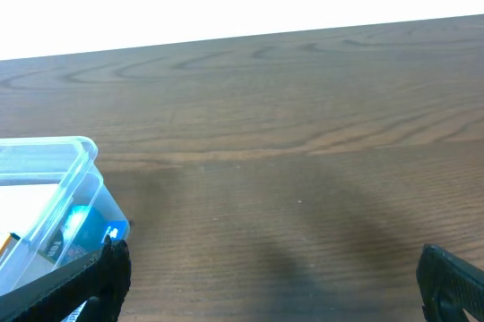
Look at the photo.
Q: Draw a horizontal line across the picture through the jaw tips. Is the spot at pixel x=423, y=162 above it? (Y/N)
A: Y
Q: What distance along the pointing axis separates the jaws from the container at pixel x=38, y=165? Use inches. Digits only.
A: 5.1
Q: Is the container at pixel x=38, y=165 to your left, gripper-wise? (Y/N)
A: Y
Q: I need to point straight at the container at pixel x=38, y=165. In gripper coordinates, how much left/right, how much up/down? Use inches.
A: left: 7.3 / down: 1.0
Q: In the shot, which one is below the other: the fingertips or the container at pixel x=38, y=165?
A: the fingertips
